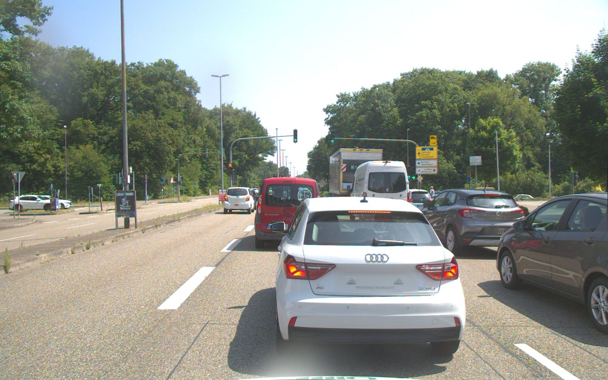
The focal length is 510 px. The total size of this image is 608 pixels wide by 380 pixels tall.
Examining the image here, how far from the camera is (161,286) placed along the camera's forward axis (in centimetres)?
789

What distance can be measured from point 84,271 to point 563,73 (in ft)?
80.6

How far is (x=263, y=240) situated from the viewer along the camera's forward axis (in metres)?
13.0

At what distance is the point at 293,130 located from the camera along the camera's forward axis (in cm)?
4703

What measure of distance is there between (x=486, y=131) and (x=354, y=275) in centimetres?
4667

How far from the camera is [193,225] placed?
20721 mm

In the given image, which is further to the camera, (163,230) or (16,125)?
(16,125)

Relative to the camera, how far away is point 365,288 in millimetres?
4237

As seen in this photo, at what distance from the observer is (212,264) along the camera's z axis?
1013 centimetres

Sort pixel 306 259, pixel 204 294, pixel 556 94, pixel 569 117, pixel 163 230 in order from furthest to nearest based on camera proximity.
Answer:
pixel 556 94
pixel 569 117
pixel 163 230
pixel 204 294
pixel 306 259

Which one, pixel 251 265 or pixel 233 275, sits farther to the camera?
pixel 251 265

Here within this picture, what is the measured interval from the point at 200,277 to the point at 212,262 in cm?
164

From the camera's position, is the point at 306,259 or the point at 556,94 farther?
the point at 556,94

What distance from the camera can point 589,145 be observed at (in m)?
24.5

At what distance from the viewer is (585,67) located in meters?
24.4

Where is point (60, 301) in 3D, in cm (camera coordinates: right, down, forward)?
(-333, 146, 684)

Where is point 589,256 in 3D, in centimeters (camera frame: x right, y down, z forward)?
(329, 78, 600)

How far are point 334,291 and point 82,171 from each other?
7714 centimetres

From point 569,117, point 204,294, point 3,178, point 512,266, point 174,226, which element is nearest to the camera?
point 204,294

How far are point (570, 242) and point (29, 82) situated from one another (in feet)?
121

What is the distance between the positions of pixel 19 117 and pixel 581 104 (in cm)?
3336

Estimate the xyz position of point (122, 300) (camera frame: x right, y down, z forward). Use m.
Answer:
(-2.52, 1.46, 6.89)

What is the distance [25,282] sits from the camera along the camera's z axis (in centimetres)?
815
